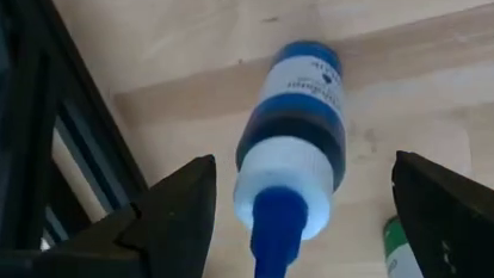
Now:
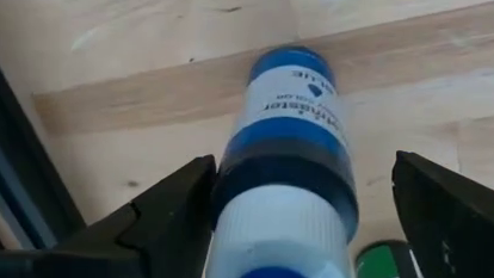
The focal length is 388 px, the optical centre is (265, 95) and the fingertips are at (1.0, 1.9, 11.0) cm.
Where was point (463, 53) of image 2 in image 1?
[466, 48]
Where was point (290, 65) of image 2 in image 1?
[307, 55]
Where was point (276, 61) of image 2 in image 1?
[295, 52]
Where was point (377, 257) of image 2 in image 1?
[396, 230]
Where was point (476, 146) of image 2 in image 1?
[483, 127]
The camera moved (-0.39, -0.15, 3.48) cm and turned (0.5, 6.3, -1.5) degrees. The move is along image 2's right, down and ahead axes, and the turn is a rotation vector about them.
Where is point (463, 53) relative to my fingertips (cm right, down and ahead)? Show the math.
In image 1: (466, 48)
Lens distortion: small
Corrected for the turn = (466, 48) rotated by (-0.5, -6.3, 1.5) degrees = (415, 58)
Disparity in x = 415 - 463 = -48 px
Pixels from centre = 415 - 265 = 150 px
Depth = (focal length * move right - pixels from centre * move ahead) / disparity = (388 * (-0.39) - 150 * 3.48) / (-48) = (-151.32 - 522) / (-48) = -673.32 / (-48) = 14.0 cm
Right of the camera = (x - centre x) * depth / focal length = (463 - 265) * 14.0 / 388 = 7.1 cm
Down from the camera = (y - centre y) * depth / focal length = (53 - 95) * 14.0 / 388 = -1.5 cm
From the fingertips = (right, down, depth) - fingertips = (7.1, -1.5, 14.0) - (1.0, 1.9, 11.0) = (6.1, -3.4, 3.0) cm
Between the fingers? no
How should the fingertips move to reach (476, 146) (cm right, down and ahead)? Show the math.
In image 1: (483, 127)
Lens distortion: small
Corrected for the turn = (483, 127) rotated by (-0.5, -6.3, 1.5) degrees = (429, 134)
Disparity in x = 429 - 476 = -47 px
Pixels from centre = 429 - 265 = 164 px
Depth = (focal length * move right - pixels from centre * move ahead) / disparity = (388 * (-0.39) - 164 * 3.48) / (-47) = (-151.32 - 570.72) / (-47) = -722.04 / (-47) = 15.4 cm
Right of the camera = (x - centre x) * depth / focal length = (476 - 265) * 15.4 / 388 = 8.4 cm
Down from the camera = (y - centre y) * depth / focal length = (146 - 95) * 15.4 / 388 = 2.0 cm
From the fingertips = (right, down, depth) - fingertips = (8.4, 2.0, 15.4) - (1.0, 1.9, 11.0) = (7.4, 0.1, 4.4) cm
Between the fingers? no
